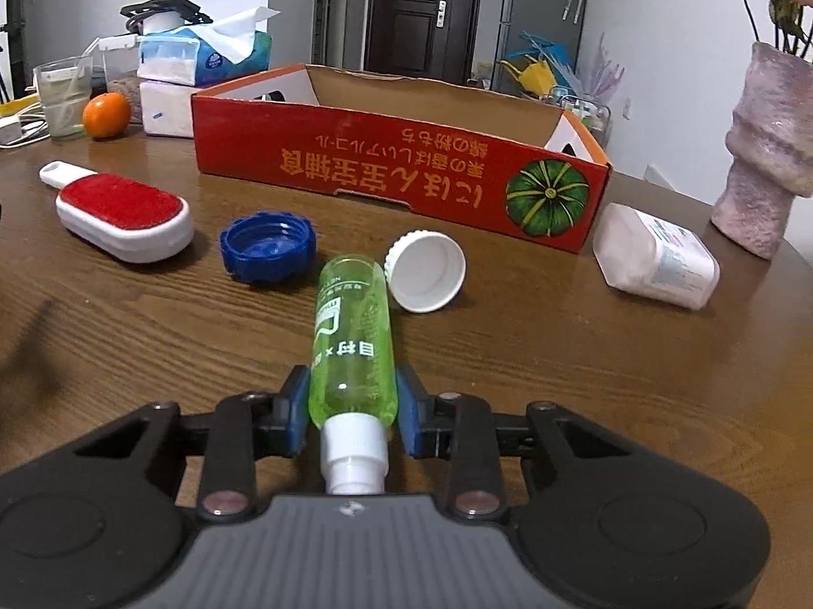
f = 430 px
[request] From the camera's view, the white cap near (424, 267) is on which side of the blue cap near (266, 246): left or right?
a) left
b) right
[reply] b
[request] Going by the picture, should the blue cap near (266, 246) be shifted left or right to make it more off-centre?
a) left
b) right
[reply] a
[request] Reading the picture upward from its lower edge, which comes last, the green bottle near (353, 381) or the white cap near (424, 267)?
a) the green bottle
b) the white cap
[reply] b
